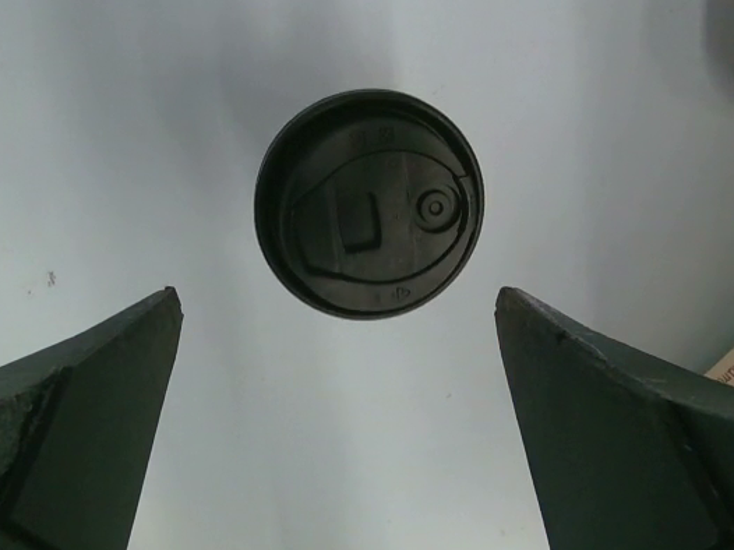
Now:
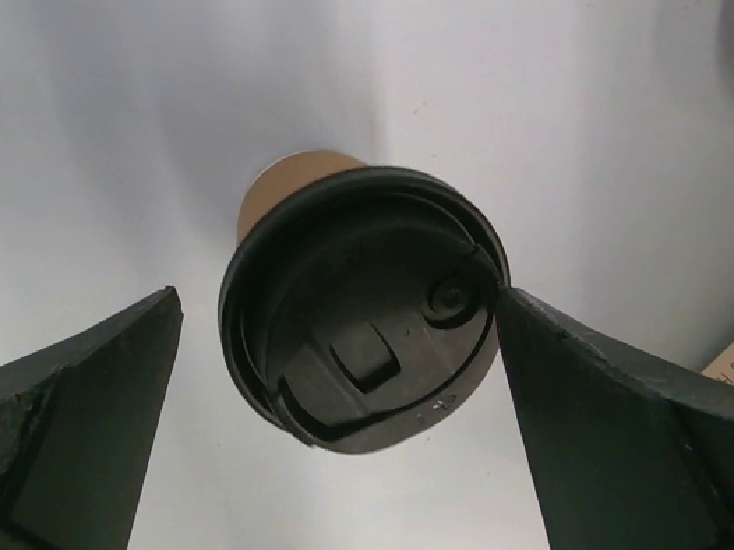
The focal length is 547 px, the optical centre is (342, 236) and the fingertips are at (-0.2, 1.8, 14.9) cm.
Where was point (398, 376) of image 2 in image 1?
[376, 251]
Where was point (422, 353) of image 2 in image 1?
[399, 239]
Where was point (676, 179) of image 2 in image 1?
[672, 164]
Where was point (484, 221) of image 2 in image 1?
[473, 156]
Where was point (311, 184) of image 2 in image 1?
[327, 102]
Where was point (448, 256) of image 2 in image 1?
[437, 173]
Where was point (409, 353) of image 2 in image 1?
[391, 234]
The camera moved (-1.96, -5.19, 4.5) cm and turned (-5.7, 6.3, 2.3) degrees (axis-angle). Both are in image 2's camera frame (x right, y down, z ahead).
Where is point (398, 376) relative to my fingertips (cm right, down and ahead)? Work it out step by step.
Match in image 1: (376, 251)
Lens distortion: small
Without the rotation = (376, 251) rotated by (5.7, -6.3, -2.3) degrees = (315, 196)
Parallax in y = 196 - 376 = -180 px
Pixels from centre = 196 - 236 = -40 px
Depth = (focal length * move down - pixels from centre * move ahead) / parallax = (547 * (-5.19) - (-40) * 4.5) / (-180) = (-2838.93 - (-180)) / (-180) = -2658.93 / (-180) = 14.8 cm
Right of the camera = (x - centre x) * depth / focal length = (398 - 342) * 14.8 / 547 = 1.5 cm
Down from the camera = (y - centre y) * depth / focal length = (376 - 236) * 14.8 / 547 = 3.8 cm
From the fingertips = (right, down, depth) - fingertips = (1.5, 3.8, 14.8) - (-0.2, 1.8, 14.9) = (1.7, 2.0, -0.1) cm
Between the fingers? maybe
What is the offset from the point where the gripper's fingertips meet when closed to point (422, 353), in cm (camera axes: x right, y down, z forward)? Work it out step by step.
Match in image 1: (399, 239)
Lens distortion: small
Without the rotation = (399, 239) rotated by (5.7, -6.3, -2.3) degrees = (338, 183)
Parallax in y = 183 - 353 = -170 px
Pixels from centre = 183 - 236 = -53 px
Depth = (focal length * move down - pixels from centre * move ahead) / parallax = (547 * (-5.19) - (-53) * 4.5) / (-170) = (-2838.93 - (-238.5)) / (-170) = -2600.43 / (-170) = 15.3 cm
Right of the camera = (x - centre x) * depth / focal length = (422 - 342) * 15.3 / 547 = 2.2 cm
Down from the camera = (y - centre y) * depth / focal length = (353 - 236) * 15.3 / 547 = 3.3 cm
From the fingertips = (right, down, depth) - fingertips = (2.2, 3.3, 15.3) - (-0.2, 1.8, 14.9) = (2.4, 1.5, 0.4) cm
Between the fingers? maybe
